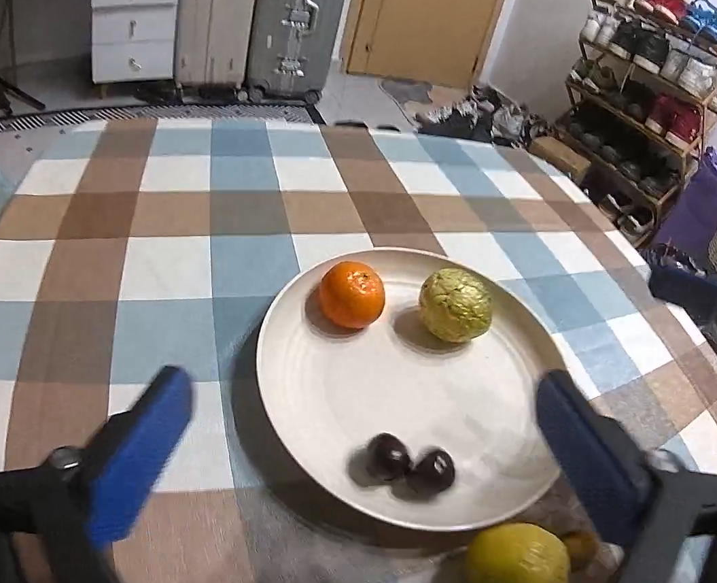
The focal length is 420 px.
Out of the spot at pixel x=528, y=561 and the spot at pixel x=280, y=140, the one further from the camera is the spot at pixel x=280, y=140.
Of the spot at pixel x=586, y=90 and the spot at pixel x=452, y=284, the more distant from the viewpoint is the spot at pixel x=586, y=90.
The distance between the lens and the spot at pixel x=398, y=32 is 82 inches.
Measured in 3D, the distance from the spot at pixel x=102, y=33 to the spot at pixel x=528, y=561 is 73 inches.
The spot at pixel x=102, y=33 lies at roughly 46 inches from the camera.
The camera is separated from the spot at pixel x=560, y=328 by 13 inches.
The distance separating the spot at pixel x=452, y=284 and the spot at pixel x=398, y=32 is roughly 93 inches.
